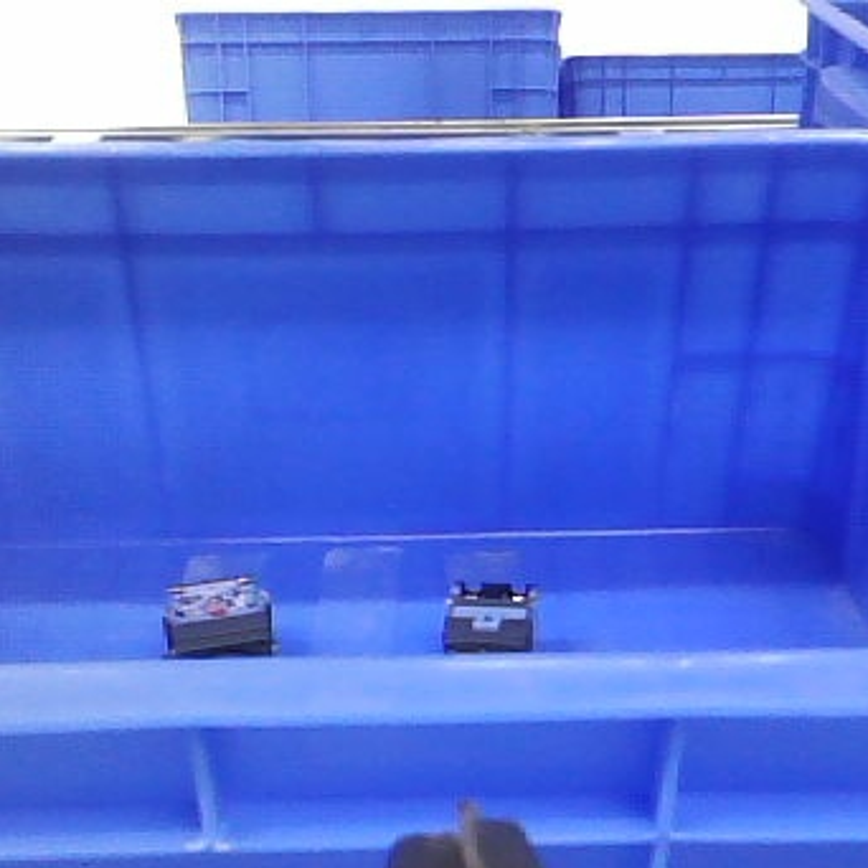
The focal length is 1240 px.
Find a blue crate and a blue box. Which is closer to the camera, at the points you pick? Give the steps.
Blue crate: pixel (255, 64), depth ≈ 109.5 cm
Blue box: pixel (605, 87), depth ≈ 125.8 cm
Comparison: 109.5 < 125.8
Closer to the camera: blue crate
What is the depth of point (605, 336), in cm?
44.4
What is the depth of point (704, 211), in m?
0.422
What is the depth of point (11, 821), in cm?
18.3
